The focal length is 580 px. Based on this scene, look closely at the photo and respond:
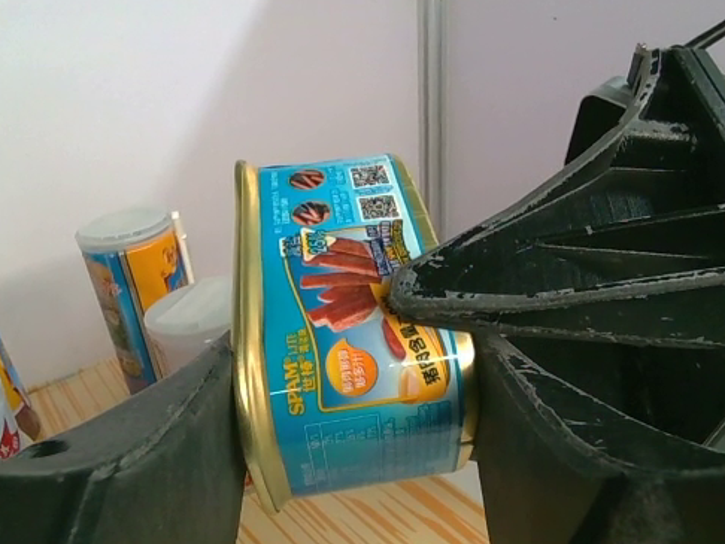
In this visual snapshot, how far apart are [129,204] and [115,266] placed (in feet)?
0.802

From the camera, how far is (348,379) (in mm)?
120

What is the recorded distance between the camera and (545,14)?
707mm

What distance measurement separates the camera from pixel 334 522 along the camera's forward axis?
329mm

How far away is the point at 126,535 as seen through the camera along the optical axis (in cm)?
6.8

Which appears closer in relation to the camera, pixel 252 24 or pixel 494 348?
pixel 494 348

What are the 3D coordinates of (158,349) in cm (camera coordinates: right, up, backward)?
(-11.2, -4.3, -32.2)

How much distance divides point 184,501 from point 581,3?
2.416ft

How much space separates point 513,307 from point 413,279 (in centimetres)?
2.2

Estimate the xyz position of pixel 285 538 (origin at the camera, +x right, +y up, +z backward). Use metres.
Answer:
(-0.043, -0.149, -0.324)

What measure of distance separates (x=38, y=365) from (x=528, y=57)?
67.9cm

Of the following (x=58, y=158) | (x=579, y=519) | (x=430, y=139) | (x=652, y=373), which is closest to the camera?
(x=579, y=519)

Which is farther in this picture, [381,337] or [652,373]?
[652,373]

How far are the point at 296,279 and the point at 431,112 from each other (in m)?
0.783

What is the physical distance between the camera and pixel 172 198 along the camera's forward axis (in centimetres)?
64.9

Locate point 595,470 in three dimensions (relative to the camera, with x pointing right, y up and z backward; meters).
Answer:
(0.026, -0.022, -0.064)

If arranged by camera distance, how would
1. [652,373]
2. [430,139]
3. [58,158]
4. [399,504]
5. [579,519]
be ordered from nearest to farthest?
[579,519] < [652,373] < [399,504] < [58,158] < [430,139]

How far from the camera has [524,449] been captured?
9.2 centimetres

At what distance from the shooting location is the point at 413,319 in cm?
12.3

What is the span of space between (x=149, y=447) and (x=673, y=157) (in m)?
0.141

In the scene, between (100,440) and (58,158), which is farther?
(58,158)

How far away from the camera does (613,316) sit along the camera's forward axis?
116mm

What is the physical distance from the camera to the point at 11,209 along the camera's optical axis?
0.542m
